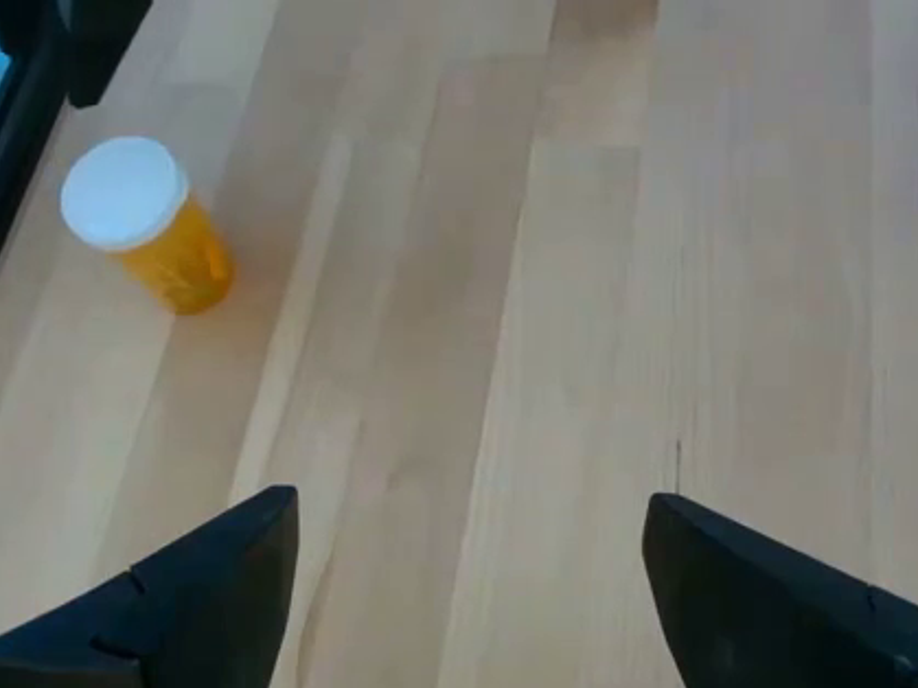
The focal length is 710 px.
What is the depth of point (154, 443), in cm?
29.5
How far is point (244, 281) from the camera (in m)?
0.314
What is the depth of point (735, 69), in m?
0.316
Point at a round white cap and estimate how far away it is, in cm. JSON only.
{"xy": [128, 185], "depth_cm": 25.9}
